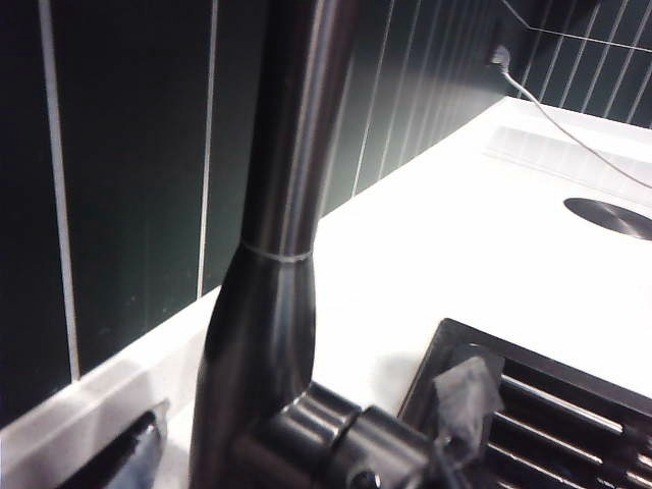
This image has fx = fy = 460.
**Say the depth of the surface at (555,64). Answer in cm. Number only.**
171.5

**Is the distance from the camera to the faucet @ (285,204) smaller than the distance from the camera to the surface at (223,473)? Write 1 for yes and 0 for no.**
1

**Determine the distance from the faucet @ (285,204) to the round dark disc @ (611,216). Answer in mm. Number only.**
805

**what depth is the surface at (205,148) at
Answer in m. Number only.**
0.222

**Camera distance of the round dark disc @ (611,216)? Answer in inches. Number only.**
30.6

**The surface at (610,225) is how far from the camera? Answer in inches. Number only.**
28.7

